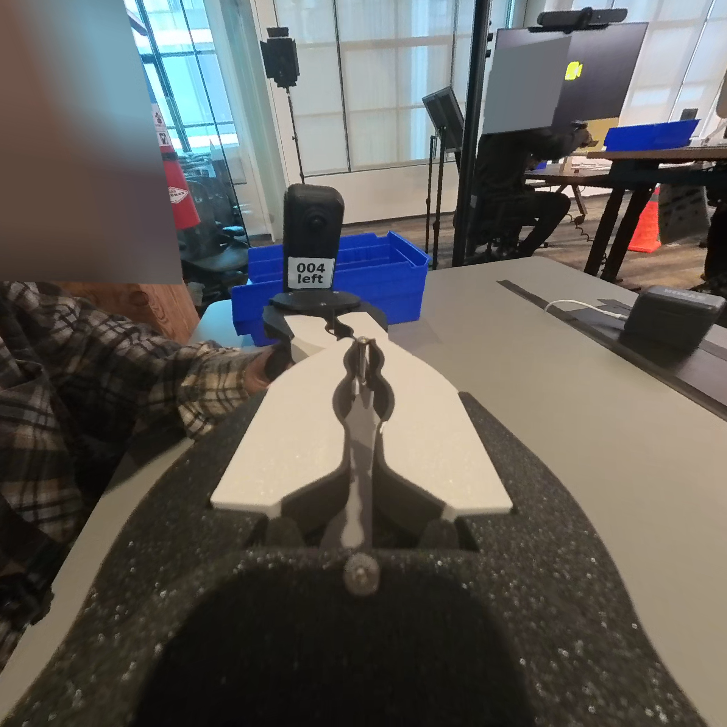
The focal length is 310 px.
Query: Find the real distance, not the image one, between the spot at pixel (409, 214) and the spot at pixel (607, 90). Measure in metres. Answer in JSON.
Result: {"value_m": 2.55}
Query: In this picture, how far from the camera is the spot at pixel (321, 158)? Measure in metres. Answer in JSON.
Result: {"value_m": 4.31}
Query: Am I right that the spot at pixel (144, 430) is closer to the camera than the spot at pixel (234, 143), or not? Answer in JSON.
Result: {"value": true}
Query: Which one is more distant from the lens: the spot at pixel (720, 248) or the spot at pixel (409, 214)? Answer in JSON.
Result: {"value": "spot at pixel (409, 214)"}
Query: Range to the spot at pixel (680, 17)? Measure in metres. Answer in JSON.
Result: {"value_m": 4.18}
Query: How far apart are the spot at pixel (144, 430) and the spot at pixel (720, 248) in real space, point to point? Measure in metres. Answer in JSON.
Result: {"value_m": 2.74}
Query: what is distance of the spot at pixel (607, 90) to the camera
Measure in metres. Answer in JSON.
Result: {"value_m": 3.39}
Query: How far is the spot at pixel (680, 17) to the spot at pixel (234, 143)? Measure in metres. Answer in JSON.
Result: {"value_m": 6.28}
